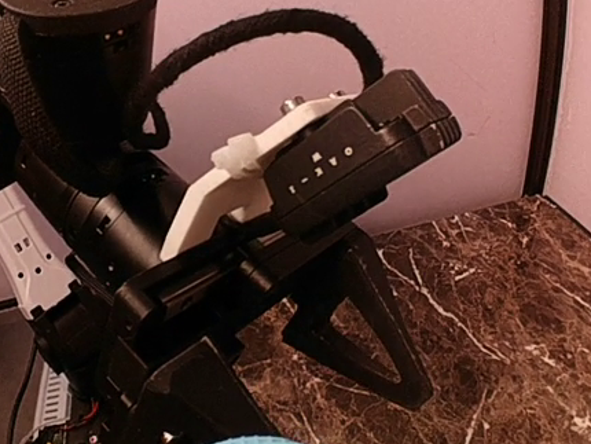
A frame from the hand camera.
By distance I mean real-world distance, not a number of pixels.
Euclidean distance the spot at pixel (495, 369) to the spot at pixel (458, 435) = 10.0cm
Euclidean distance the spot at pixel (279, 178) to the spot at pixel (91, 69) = 7.4cm
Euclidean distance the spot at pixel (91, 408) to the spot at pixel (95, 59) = 45.7cm
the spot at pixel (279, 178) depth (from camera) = 12.9cm
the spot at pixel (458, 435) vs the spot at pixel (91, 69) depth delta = 28.5cm
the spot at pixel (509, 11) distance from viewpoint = 63.4cm
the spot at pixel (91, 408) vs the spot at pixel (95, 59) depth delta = 33.3cm
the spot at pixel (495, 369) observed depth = 48.6cm
